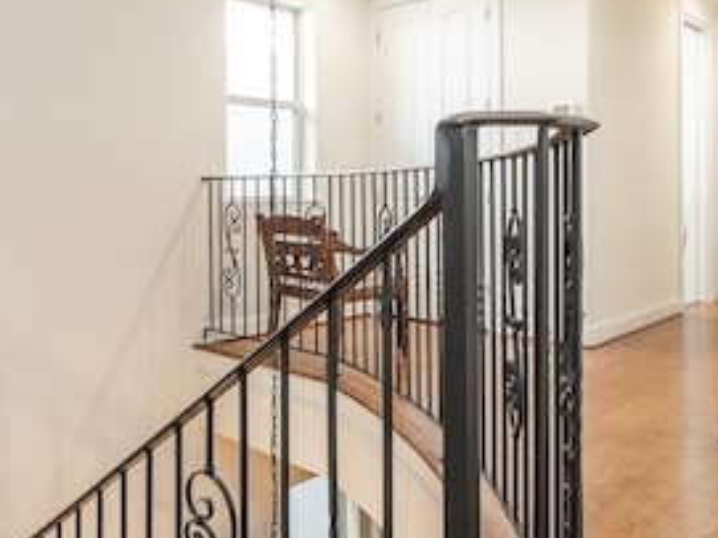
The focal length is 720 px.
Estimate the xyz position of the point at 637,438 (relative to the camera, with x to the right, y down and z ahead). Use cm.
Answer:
(109, 68, 342)

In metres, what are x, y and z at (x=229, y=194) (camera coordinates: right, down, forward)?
(-0.93, -0.52, 4.86)

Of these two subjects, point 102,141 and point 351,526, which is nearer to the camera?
point 102,141

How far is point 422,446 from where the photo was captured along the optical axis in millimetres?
2798

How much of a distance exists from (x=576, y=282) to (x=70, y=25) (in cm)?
331

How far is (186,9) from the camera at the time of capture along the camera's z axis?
445cm

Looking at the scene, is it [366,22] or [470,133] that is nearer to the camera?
[470,133]

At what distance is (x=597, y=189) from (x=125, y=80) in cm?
323

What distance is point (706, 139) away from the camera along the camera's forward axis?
732 centimetres

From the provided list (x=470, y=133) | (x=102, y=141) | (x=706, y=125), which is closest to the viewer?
(x=470, y=133)

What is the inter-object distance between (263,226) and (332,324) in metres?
3.10

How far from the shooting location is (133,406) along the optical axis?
4269 millimetres

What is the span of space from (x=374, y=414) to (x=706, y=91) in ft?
17.6

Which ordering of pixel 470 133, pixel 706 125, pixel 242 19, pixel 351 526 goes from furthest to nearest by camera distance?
1. pixel 706 125
2. pixel 351 526
3. pixel 242 19
4. pixel 470 133

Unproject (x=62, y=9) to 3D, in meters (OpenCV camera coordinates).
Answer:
(-1.69, -1.48, 3.70)

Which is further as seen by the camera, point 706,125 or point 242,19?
point 706,125

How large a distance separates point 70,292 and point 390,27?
3.43 m

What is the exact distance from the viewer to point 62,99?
12.3 feet

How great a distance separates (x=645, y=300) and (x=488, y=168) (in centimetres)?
485

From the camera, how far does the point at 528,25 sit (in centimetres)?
517

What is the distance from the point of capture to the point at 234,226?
16.0ft

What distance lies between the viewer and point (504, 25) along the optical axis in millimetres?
5277

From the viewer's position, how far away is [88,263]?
3.98 m
